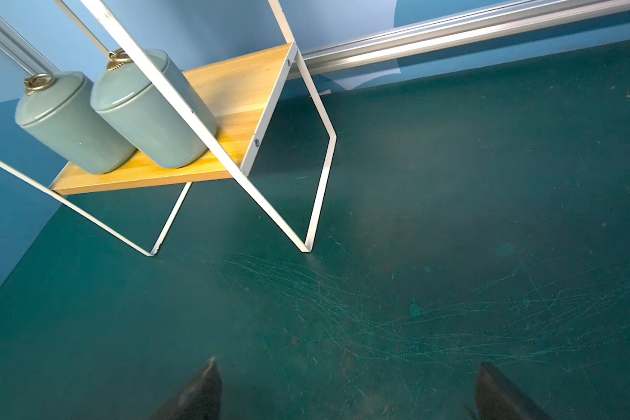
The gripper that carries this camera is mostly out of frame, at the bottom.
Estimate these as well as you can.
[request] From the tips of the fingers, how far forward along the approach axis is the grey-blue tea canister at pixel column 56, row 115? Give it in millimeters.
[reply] 236 mm
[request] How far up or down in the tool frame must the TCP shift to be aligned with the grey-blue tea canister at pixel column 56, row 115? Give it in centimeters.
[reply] 4.9 cm up
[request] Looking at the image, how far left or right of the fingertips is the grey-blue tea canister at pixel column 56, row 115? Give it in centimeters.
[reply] 28.6 cm left
